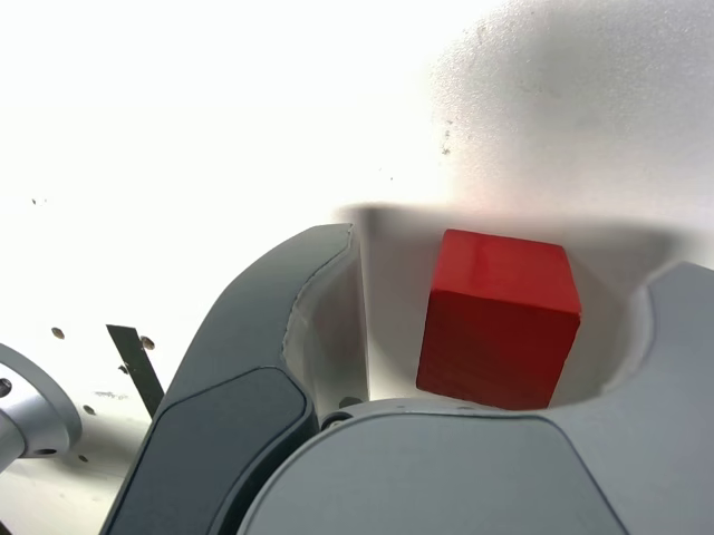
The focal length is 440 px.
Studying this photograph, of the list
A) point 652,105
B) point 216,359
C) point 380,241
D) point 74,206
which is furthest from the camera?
point 74,206

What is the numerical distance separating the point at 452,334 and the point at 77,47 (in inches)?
6.57

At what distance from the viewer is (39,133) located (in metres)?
0.183

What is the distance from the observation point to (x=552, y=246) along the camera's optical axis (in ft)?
0.468

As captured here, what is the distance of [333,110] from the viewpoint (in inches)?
5.66

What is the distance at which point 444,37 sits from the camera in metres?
0.124

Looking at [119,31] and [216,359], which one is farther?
[119,31]

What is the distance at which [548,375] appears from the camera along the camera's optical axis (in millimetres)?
117

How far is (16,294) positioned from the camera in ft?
0.805

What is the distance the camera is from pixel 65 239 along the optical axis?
21.1cm

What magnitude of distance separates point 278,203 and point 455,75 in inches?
3.07

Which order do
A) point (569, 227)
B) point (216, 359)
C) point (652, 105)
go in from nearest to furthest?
point (216, 359)
point (652, 105)
point (569, 227)

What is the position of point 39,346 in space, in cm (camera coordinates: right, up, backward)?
(-19.3, -4.8, -26.5)

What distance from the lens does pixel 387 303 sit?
0.177m

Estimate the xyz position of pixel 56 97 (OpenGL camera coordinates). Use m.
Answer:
(-0.118, 0.068, -0.172)

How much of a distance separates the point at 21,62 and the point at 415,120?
15.6 centimetres

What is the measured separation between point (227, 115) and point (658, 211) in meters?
0.145

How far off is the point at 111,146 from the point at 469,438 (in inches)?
7.09

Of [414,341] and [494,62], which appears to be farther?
[414,341]

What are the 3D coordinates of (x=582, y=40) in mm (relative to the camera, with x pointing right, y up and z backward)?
(61, 61, -116)

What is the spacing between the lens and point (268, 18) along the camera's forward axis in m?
0.135

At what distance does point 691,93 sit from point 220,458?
0.142 m
